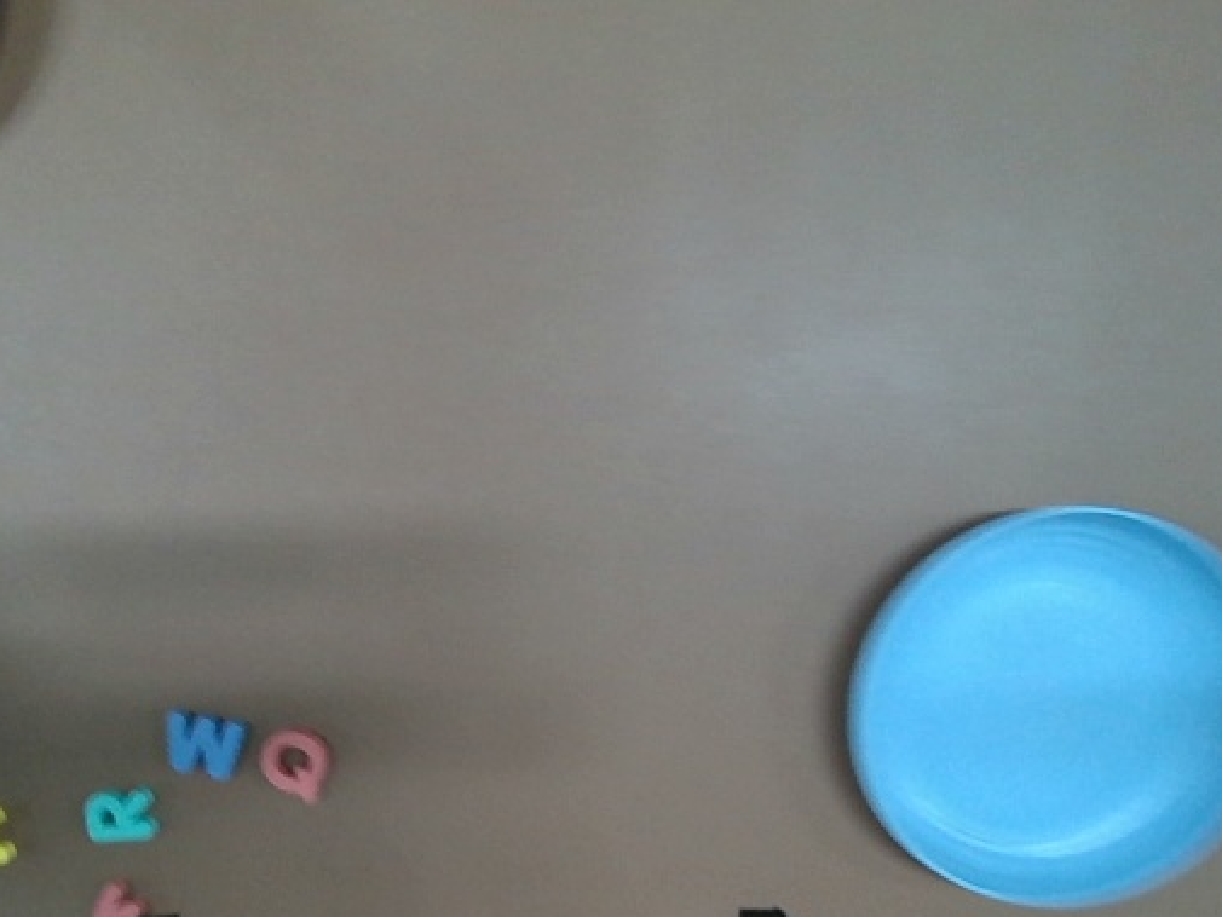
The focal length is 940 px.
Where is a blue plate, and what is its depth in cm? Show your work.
Pixel: (1070, 690)
Endpoints: (1068, 509), (1068, 906)
Span in pixels = 906 - 509 = 397 px
Real span ≈ 19.8 cm
Depth = focal length × real span / span in pixels = 940 × 19.8 / 397 = 46.9 cm
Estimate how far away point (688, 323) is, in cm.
44.9
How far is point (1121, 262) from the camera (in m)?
0.439
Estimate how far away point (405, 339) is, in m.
0.455
